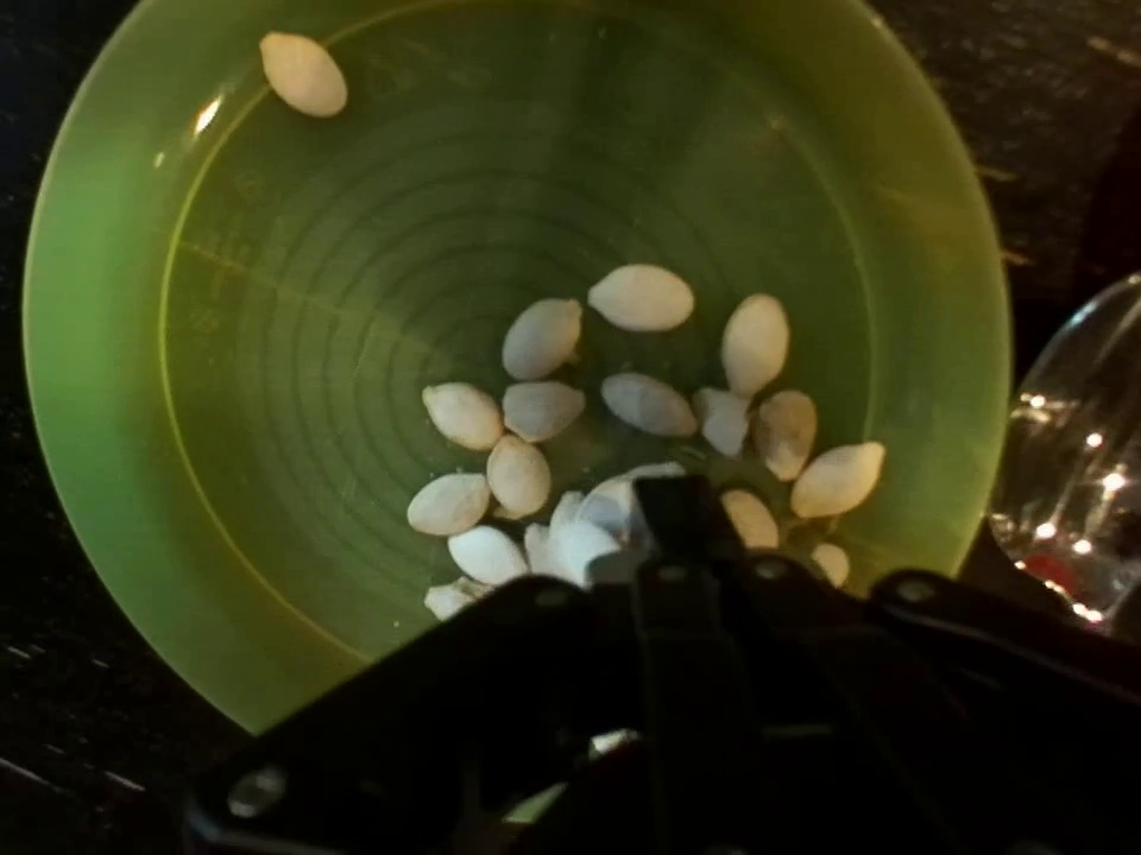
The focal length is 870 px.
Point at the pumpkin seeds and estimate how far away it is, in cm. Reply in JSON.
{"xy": [649, 406], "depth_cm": 17.4}
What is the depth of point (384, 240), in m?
0.18
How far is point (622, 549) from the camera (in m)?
0.17
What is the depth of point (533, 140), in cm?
16.7
